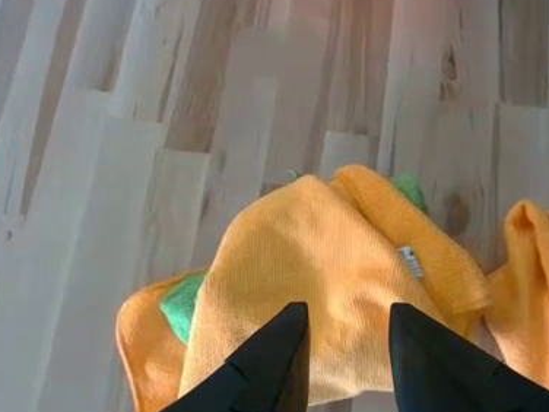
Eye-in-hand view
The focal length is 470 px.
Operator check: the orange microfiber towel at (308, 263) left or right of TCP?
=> The orange microfiber towel at (308, 263)? left.
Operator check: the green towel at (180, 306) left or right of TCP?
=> The green towel at (180, 306)? left.
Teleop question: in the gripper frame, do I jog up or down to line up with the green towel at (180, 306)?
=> Go down.
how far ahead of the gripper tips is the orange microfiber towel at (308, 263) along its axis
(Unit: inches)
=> 7 in in the pointing direction.
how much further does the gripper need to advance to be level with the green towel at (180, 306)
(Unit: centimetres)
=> It's 19 cm.
